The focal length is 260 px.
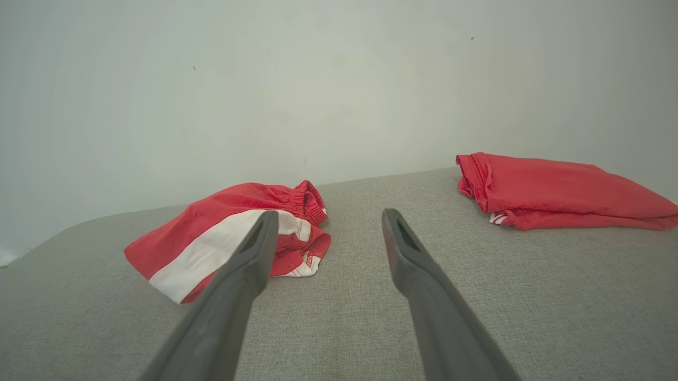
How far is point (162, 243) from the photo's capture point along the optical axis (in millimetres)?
247

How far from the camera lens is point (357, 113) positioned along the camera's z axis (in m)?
0.571

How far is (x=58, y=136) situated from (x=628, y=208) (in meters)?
1.122

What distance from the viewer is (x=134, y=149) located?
63.6 centimetres

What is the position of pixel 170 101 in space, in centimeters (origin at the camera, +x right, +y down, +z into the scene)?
(-38.6, -24.8, 57.6)

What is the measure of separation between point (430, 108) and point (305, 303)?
494mm

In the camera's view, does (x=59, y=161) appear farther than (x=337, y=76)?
Yes

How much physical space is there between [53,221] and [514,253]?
3.886ft

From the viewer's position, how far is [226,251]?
0.246 meters

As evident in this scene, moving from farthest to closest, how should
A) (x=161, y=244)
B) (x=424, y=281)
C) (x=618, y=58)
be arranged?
(x=618, y=58) > (x=161, y=244) > (x=424, y=281)

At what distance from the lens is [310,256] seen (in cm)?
29.5

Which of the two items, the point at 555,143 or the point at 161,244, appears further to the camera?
the point at 555,143

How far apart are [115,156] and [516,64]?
95.5 cm

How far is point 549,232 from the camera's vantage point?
0.913 feet

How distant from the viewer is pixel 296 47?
51.6 centimetres

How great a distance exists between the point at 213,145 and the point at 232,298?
0.644m

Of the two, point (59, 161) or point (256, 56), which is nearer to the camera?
point (256, 56)

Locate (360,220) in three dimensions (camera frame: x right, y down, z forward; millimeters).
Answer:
(27, 14, 350)

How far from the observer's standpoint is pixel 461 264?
0.261m

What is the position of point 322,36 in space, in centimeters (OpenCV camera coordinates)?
(-3.6, -34.4, 50.5)

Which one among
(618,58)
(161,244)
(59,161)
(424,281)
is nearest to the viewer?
(424,281)

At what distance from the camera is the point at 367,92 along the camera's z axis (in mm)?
549

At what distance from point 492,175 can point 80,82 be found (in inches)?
34.30
